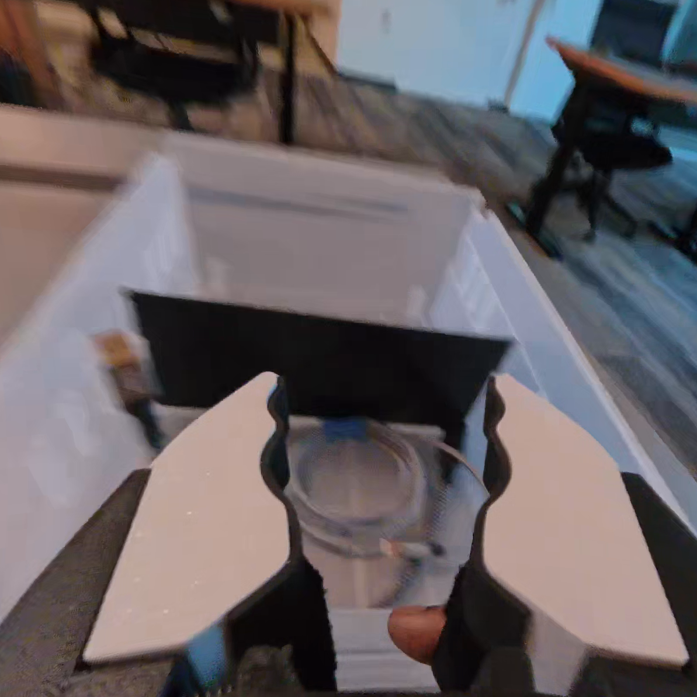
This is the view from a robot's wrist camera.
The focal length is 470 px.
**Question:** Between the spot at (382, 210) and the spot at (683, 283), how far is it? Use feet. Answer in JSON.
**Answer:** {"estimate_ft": 8.6}

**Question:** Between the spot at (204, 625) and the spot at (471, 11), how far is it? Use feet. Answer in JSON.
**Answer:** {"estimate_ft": 17.0}

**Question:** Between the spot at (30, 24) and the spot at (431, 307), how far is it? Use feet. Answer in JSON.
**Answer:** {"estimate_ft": 9.0}

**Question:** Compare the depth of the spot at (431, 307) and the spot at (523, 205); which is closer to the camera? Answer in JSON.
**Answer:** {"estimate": "spot at (431, 307)"}

